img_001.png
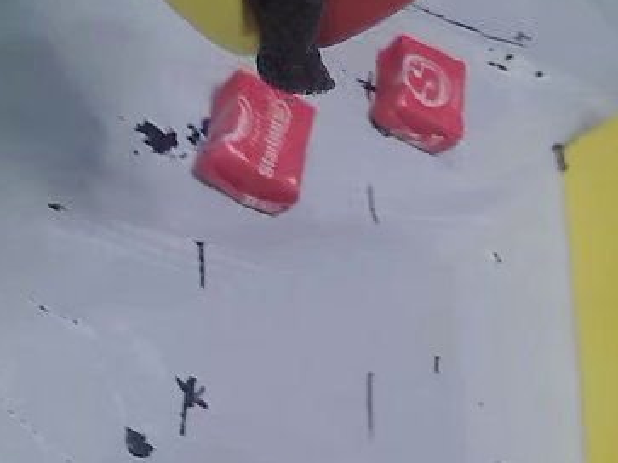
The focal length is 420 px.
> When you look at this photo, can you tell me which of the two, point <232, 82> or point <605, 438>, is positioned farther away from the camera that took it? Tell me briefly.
Point <605, 438>, I'd say.
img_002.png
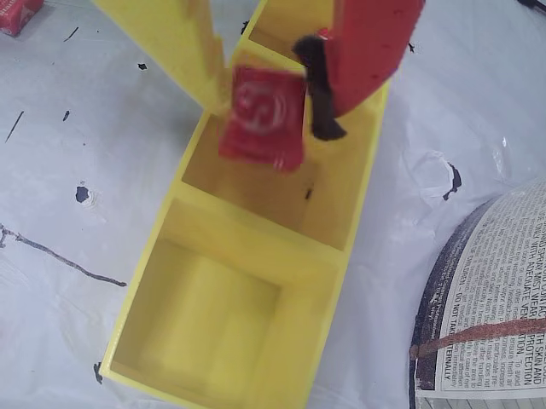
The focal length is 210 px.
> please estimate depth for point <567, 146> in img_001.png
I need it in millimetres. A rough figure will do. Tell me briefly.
Estimated at 340mm.
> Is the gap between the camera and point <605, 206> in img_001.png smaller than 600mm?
Yes
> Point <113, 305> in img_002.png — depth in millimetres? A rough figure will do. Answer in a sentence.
The camera is 184mm from point <113, 305> in img_002.png.
